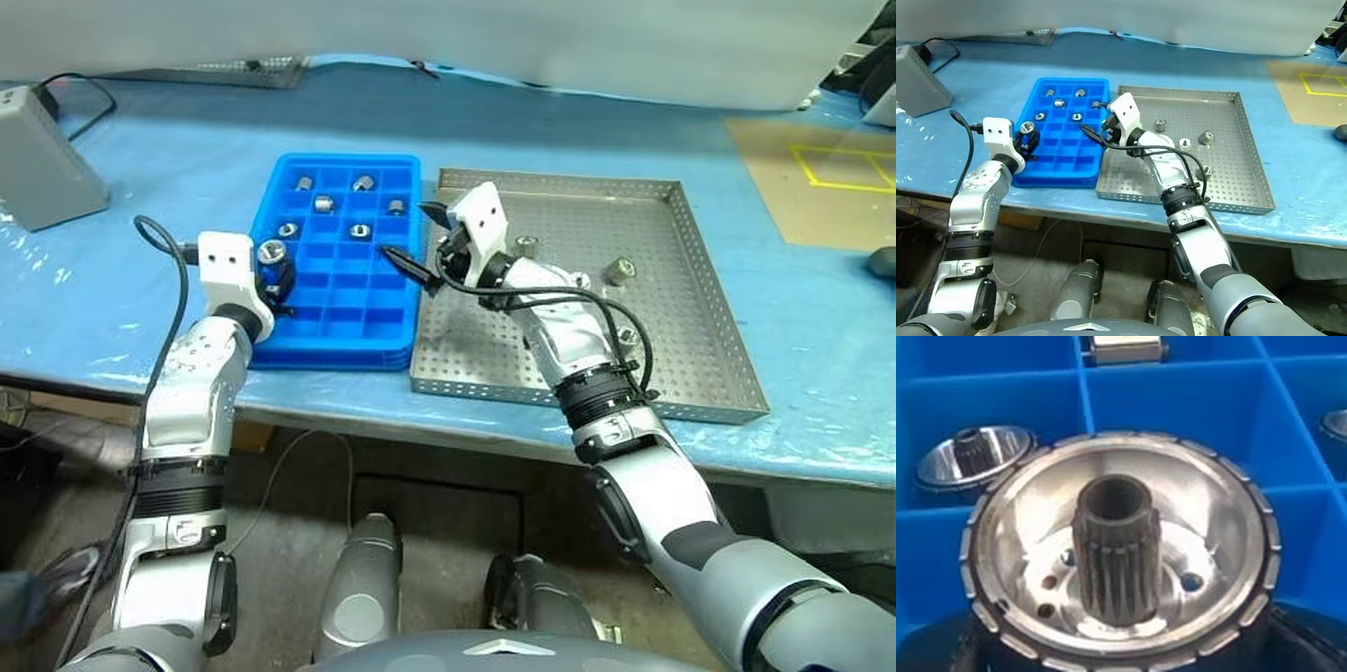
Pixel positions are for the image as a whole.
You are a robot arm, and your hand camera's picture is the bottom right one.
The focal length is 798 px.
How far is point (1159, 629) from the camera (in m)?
0.093
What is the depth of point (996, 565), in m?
0.101
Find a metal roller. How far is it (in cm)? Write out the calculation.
Pixel: (1123, 589)
Endpoints: (968, 594), (1270, 594)
Apparent span = 1270 - 968 = 302 px
True span: about 3.6 cm
Depth = focal length * true span / apparent span = 798 * 3.6 / 302 = 9.5 cm
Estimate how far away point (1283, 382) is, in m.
0.216
